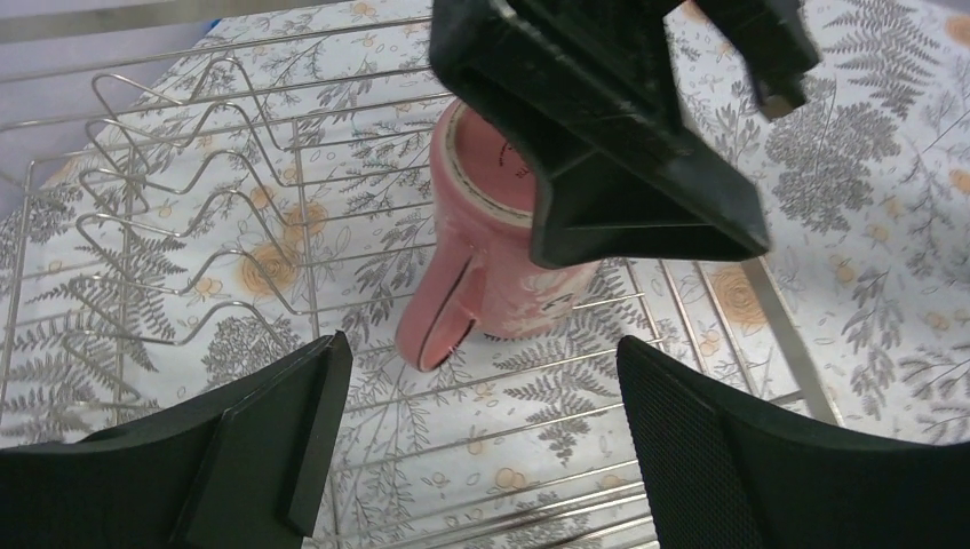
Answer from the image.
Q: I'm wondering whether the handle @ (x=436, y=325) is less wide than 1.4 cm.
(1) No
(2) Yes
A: 1
